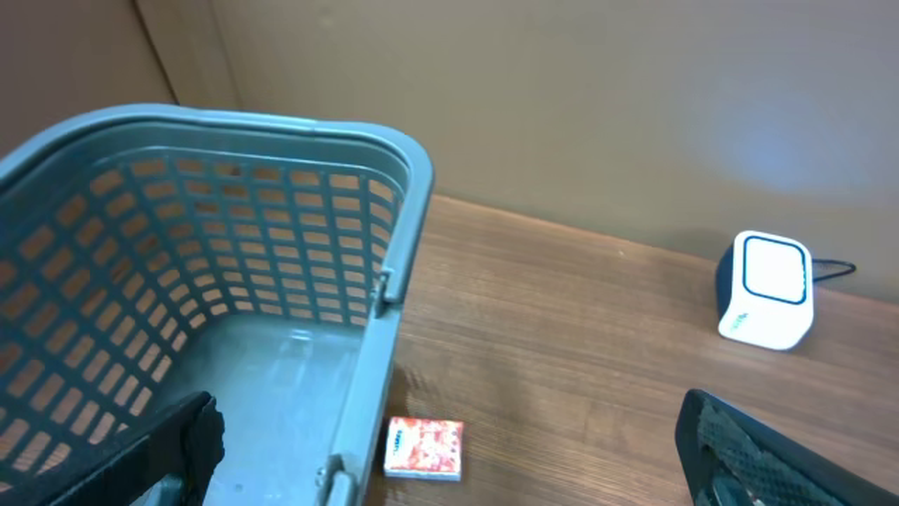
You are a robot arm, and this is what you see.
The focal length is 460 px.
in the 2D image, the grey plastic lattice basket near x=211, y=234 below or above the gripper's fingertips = Above.
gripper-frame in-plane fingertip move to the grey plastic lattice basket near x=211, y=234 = 24 cm to the left and 11 cm down.
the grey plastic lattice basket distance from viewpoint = 45 cm.
